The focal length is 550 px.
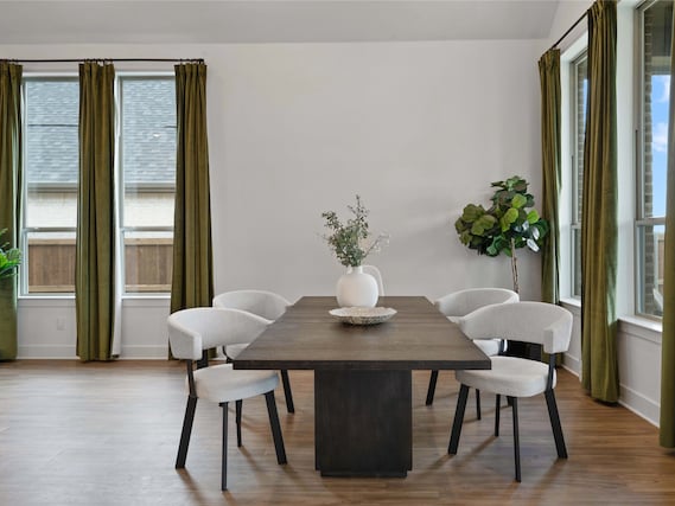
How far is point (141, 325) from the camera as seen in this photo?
5440 mm

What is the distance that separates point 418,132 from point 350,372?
3.35 meters

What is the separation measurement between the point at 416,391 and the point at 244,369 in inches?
93.3

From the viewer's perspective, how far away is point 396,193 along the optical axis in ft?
17.5

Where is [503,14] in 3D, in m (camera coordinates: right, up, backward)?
(1.51, 2.17, -4.98)

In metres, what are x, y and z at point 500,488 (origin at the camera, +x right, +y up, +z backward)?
(0.73, -1.06, -2.46)

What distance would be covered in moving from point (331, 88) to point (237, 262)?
1.92 metres

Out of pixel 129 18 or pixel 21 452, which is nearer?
pixel 21 452

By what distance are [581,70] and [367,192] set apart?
220cm

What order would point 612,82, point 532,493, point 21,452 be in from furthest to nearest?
point 612,82 > point 21,452 > point 532,493

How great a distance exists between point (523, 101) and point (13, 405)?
496 cm

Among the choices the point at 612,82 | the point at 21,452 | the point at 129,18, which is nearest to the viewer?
the point at 21,452

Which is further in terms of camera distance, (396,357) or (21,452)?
(21,452)

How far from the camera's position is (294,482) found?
2.55 m

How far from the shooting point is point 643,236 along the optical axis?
3734 millimetres

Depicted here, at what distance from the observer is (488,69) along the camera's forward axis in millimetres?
5266

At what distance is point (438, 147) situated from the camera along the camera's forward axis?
5.30 metres

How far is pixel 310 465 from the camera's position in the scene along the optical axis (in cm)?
274

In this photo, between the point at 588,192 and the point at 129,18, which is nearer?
the point at 588,192

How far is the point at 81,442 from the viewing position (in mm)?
3156

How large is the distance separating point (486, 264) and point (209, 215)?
270 centimetres

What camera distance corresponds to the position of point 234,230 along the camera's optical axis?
5386 mm

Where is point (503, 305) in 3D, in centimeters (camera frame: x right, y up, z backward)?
(95, -30, -313)
